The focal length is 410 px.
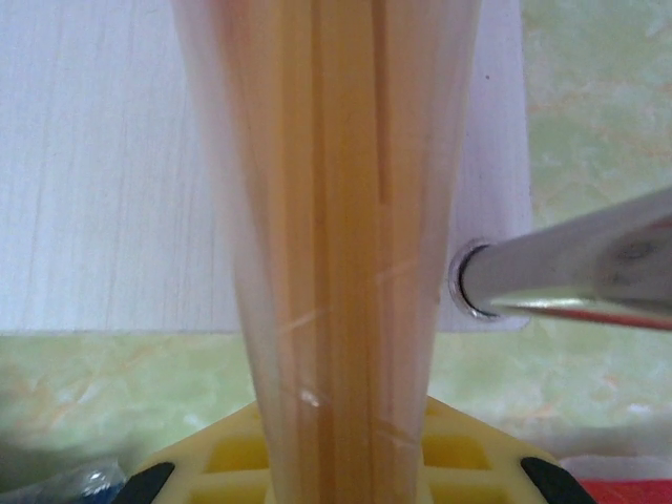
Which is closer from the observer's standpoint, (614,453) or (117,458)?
(117,458)

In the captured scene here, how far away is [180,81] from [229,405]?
145 millimetres

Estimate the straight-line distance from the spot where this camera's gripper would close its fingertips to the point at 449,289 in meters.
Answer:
0.07

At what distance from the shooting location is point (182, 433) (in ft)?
0.63

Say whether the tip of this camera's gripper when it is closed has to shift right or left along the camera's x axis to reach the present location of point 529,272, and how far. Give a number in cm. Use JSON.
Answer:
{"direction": "right", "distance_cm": 5.2}

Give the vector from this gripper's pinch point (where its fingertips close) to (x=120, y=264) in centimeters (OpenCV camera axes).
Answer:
(-7.5, -3.3, 4.3)

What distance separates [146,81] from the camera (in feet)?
0.47

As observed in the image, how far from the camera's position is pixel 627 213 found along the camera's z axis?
0.09 meters

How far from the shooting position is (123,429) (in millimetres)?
189

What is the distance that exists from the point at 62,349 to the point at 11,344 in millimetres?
22

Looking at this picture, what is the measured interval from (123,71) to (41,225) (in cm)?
6.0

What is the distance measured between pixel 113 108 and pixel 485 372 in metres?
0.21

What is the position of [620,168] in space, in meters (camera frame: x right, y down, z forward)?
(0.171, -0.051, 0.247)

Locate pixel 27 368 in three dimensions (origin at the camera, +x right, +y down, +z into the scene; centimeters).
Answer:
(-14.3, 5.3, 18.6)

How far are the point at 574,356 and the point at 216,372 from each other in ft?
0.64

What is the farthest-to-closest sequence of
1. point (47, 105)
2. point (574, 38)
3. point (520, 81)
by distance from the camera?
1. point (574, 38)
2. point (520, 81)
3. point (47, 105)

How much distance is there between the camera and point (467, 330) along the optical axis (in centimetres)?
15.1

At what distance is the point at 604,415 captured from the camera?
226 mm

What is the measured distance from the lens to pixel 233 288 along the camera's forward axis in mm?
140

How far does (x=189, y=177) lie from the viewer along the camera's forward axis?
0.14 metres

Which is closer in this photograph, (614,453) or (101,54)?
(101,54)

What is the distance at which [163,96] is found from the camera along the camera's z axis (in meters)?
0.14

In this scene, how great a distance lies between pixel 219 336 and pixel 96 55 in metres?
0.13

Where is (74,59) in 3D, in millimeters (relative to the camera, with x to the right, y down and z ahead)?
(-93, -68, 142)

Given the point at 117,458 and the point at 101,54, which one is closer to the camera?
the point at 101,54

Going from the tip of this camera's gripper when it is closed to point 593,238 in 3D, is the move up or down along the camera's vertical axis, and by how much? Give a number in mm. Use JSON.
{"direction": "up", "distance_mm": 40}

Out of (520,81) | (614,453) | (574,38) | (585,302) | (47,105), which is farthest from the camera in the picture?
(574,38)
